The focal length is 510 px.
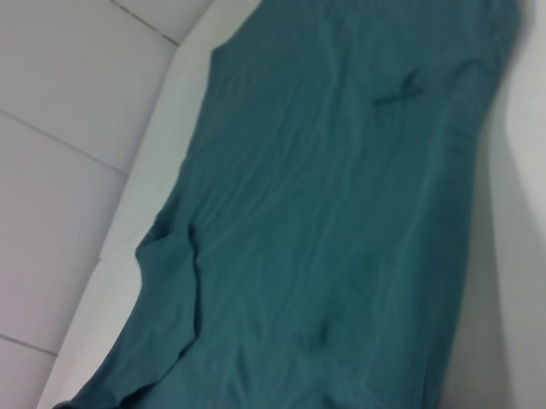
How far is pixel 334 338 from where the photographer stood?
31.3 centimetres

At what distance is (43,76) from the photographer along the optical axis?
1.06 m

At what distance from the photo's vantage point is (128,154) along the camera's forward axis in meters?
1.12

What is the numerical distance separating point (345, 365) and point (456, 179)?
12.3 centimetres

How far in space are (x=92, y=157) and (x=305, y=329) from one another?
85.7 cm

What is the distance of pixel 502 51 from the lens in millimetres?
308

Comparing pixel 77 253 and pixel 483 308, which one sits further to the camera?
pixel 77 253

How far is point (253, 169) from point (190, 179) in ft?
0.60

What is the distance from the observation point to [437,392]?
0.843 feet

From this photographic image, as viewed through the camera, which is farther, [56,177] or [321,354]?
[56,177]

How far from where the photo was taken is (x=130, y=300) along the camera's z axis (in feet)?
2.27

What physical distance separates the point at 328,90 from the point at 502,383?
0.31 m

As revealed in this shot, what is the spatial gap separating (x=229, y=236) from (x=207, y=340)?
10.8 centimetres

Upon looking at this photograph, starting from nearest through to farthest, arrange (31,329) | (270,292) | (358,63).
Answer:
(270,292)
(358,63)
(31,329)

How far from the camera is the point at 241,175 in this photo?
1.836ft

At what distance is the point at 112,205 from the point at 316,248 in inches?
30.83

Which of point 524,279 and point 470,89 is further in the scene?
point 470,89

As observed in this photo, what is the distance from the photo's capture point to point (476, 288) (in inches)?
10.35

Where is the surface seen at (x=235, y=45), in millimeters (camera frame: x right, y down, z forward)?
(-67, -258, 828)

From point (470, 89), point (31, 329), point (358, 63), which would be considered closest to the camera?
point (470, 89)

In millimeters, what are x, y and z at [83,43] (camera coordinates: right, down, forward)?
(-422, -356, 1132)

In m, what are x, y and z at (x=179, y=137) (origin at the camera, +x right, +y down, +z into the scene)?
(-0.166, -0.117, 0.872)

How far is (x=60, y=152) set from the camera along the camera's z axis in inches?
40.57
